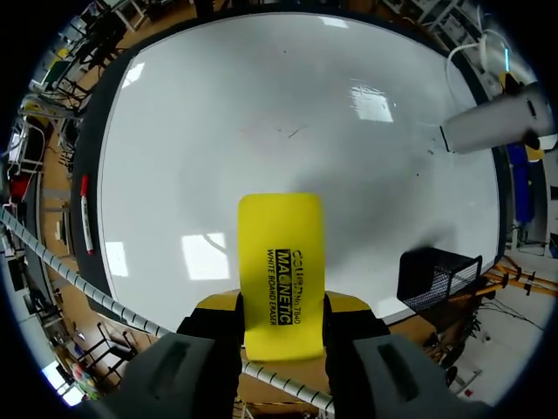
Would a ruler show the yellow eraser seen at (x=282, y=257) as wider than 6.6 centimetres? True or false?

false

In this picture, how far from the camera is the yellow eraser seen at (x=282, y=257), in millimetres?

roughly 92 millimetres

